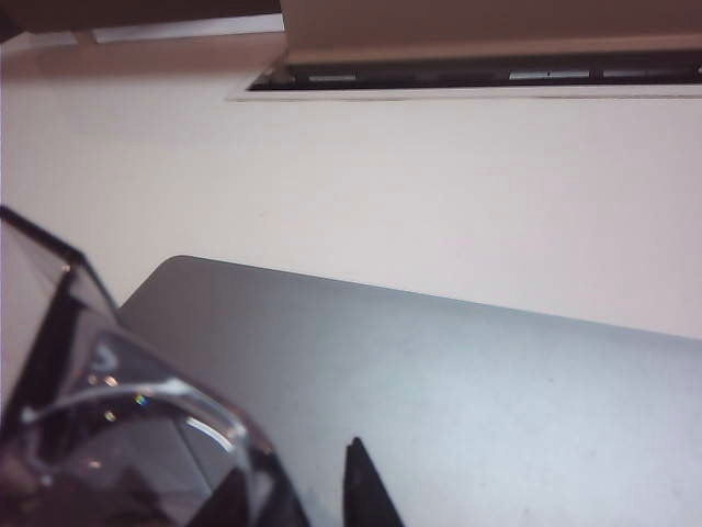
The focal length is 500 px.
(1) Can you measure the point at <167, 47> to the point at <352, 135>? (in centimeters)
Solution: approx. 35.8 centimetres
(2) i need the depth for the point at <230, 49>
(in centimeters)
Solution: approx. 53.6 centimetres
(3) For the point at <189, 73> and the point at <167, 47>, whose distance to the camera is larger?
Solution: the point at <167, 47>
